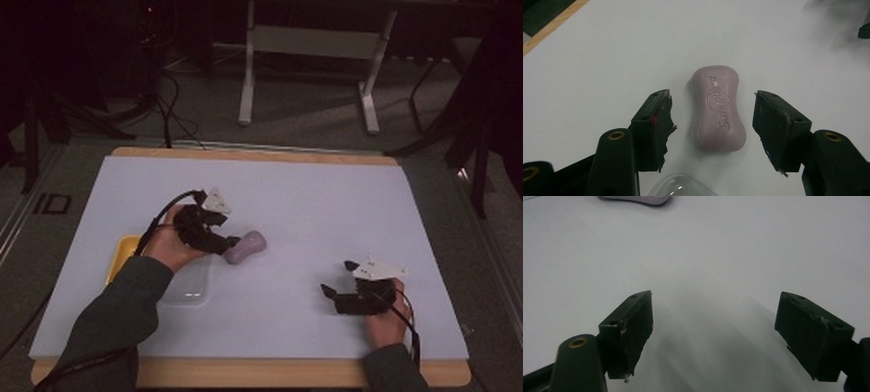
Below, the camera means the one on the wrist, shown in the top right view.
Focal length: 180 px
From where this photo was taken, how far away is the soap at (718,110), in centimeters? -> approx. 16.7 cm
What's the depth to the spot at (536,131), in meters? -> approx. 0.210 m
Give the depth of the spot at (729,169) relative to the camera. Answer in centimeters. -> approx. 17.6 cm
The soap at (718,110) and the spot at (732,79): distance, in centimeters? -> approx. 3.9 cm
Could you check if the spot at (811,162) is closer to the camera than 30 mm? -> no
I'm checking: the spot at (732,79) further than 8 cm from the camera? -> yes
